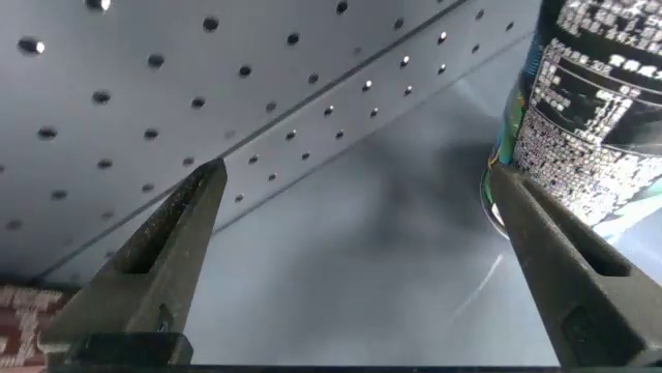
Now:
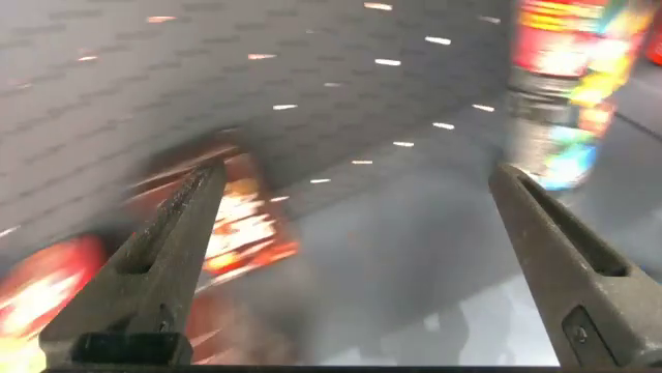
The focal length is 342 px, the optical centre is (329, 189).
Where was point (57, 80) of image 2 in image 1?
out of view
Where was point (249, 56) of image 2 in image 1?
out of view
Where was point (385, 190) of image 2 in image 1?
[275, 216]
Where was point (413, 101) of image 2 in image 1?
[275, 48]
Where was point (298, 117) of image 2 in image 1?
out of view
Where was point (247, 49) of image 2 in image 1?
out of view
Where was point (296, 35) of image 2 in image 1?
out of view
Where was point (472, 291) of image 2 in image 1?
out of view
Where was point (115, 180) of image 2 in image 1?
out of view
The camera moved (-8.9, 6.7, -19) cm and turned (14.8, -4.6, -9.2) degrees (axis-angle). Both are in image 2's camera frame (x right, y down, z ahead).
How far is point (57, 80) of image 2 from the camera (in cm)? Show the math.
In image 1: out of view, so can't triangulate
Estimated depth ≈ 24.4 cm
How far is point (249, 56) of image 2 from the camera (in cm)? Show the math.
In image 1: out of view, so can't triangulate
Estimated depth ≈ 27.3 cm
